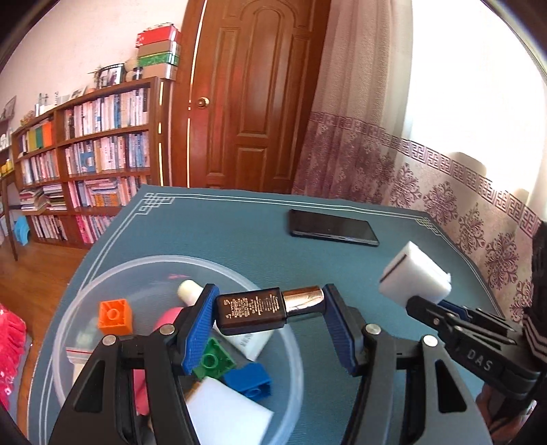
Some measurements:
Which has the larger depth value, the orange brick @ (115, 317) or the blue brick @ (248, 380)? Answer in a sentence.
In terms of distance to the camera, between the orange brick @ (115, 317) and the blue brick @ (248, 380) the larger belongs to the orange brick.
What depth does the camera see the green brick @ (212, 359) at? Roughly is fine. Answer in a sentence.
In this image, the depth of the green brick @ (212, 359) is roughly 14 cm.
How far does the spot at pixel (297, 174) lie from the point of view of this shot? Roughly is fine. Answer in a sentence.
Relative to the camera, the spot at pixel (297, 174) sits at a depth of 105 cm.
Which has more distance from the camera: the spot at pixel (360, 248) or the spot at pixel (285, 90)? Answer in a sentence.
Ranking the spot at pixel (285, 90) and the spot at pixel (360, 248) by depth, the farther comes out as the spot at pixel (285, 90).
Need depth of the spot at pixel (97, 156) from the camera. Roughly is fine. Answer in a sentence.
The camera's distance to the spot at pixel (97, 156) comes out to 88 cm.
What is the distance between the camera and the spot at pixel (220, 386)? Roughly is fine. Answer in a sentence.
Looking through the camera, the spot at pixel (220, 386) is about 10 cm away.
